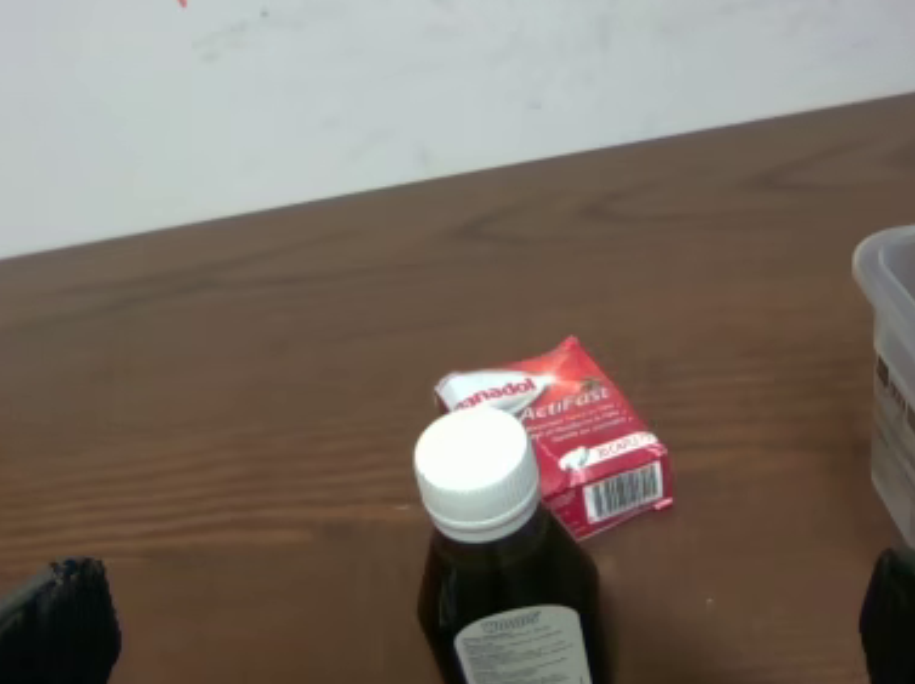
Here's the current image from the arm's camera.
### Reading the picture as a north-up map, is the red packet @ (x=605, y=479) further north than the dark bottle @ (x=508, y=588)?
Yes

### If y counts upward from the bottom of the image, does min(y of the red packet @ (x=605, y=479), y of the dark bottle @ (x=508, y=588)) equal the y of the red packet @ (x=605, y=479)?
No

